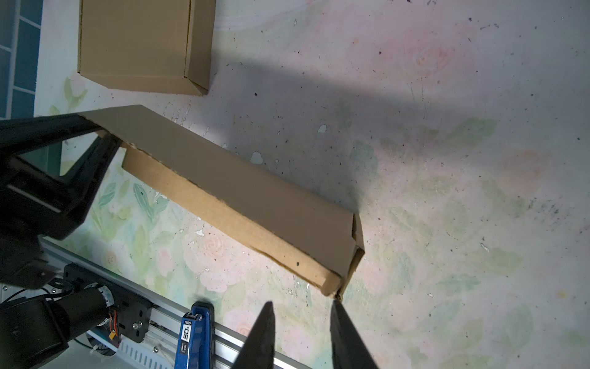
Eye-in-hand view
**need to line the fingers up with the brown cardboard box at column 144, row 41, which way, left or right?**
That's left.

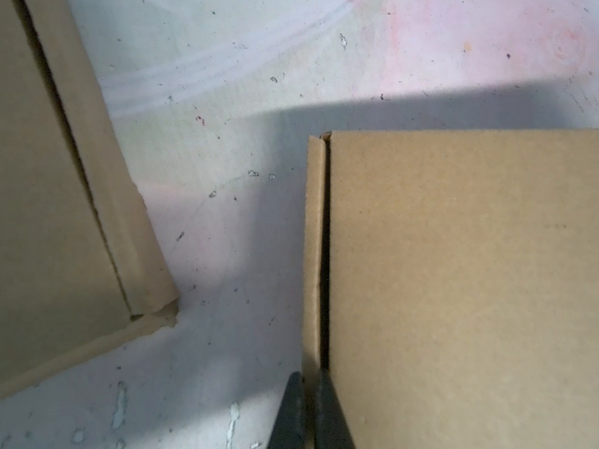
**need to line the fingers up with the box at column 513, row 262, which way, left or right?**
That's right.

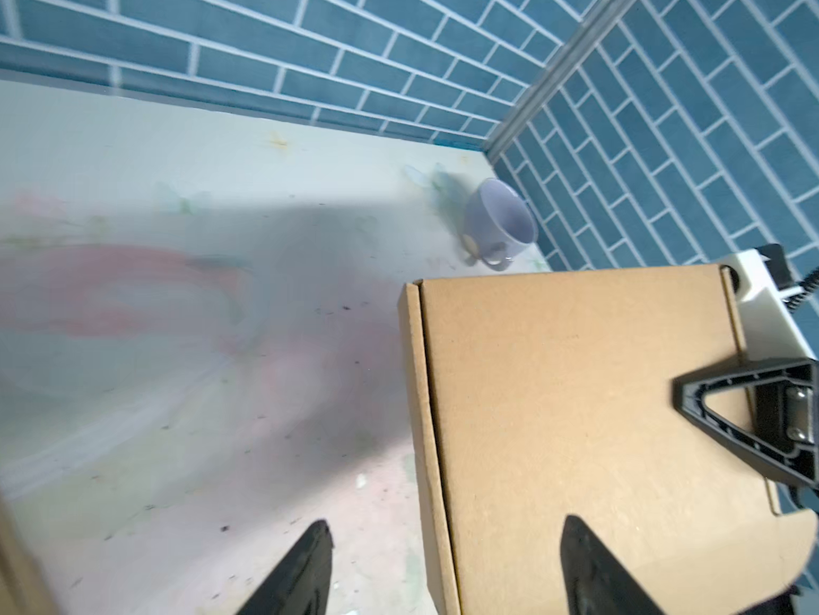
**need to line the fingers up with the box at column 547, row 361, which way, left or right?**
That's right.

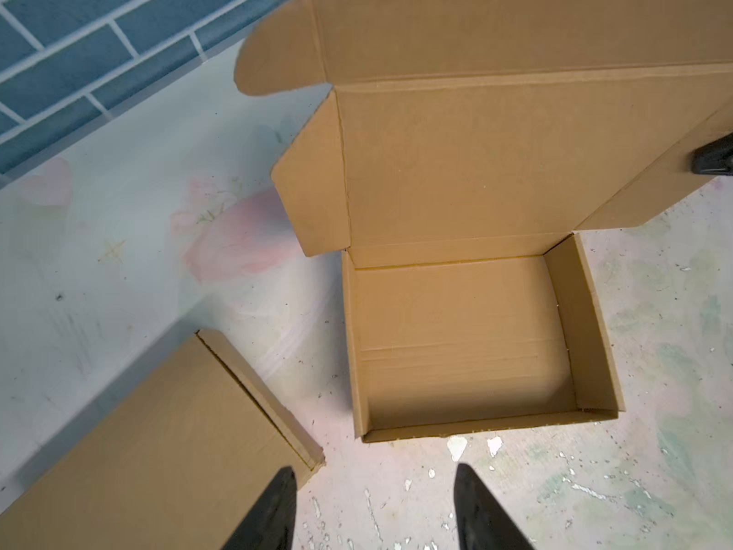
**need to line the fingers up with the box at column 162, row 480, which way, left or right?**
That's left.

